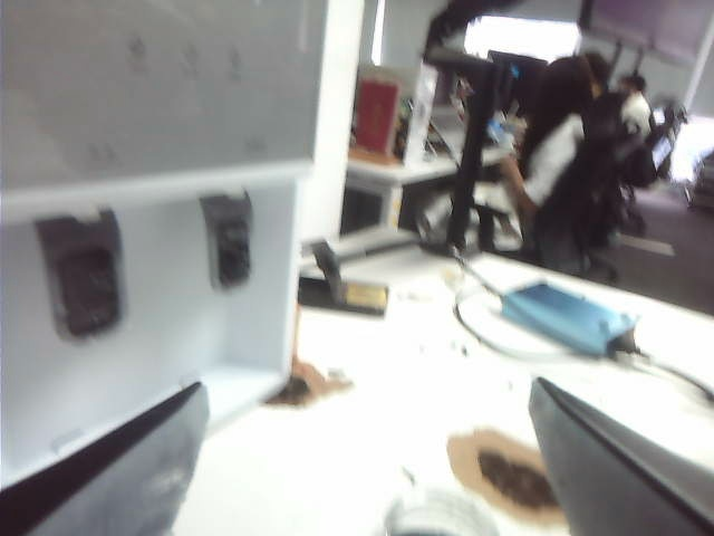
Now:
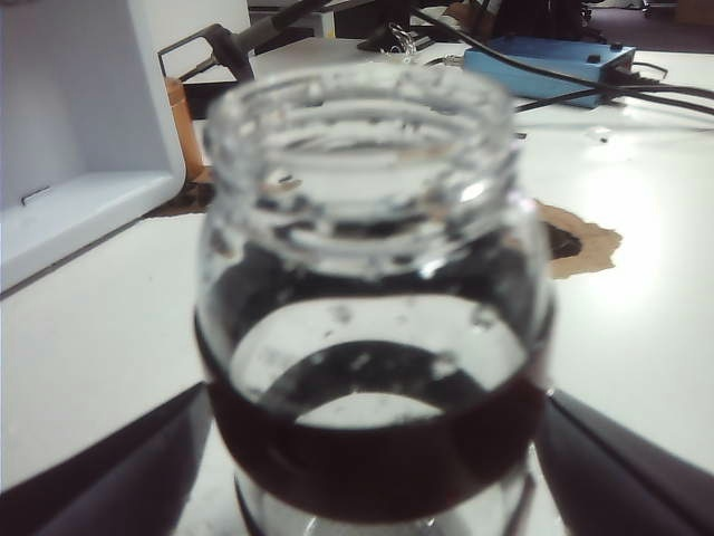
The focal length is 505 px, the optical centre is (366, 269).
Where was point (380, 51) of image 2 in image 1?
[438, 256]
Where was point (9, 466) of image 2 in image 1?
out of view
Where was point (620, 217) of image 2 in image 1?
hidden
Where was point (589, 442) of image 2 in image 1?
on the gripper
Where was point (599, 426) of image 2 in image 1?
out of view
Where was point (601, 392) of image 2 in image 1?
out of view
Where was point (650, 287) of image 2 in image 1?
out of view
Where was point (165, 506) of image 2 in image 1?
on the gripper
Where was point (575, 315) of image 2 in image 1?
out of view
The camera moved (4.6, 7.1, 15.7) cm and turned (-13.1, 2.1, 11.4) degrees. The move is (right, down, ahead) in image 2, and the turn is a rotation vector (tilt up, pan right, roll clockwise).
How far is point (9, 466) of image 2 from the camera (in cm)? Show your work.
In image 1: out of view, so can't triangulate
Depth ~ 18.7 cm
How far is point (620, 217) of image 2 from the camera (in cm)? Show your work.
In image 1: hidden, so can't triangulate
Depth ~ 29.7 cm
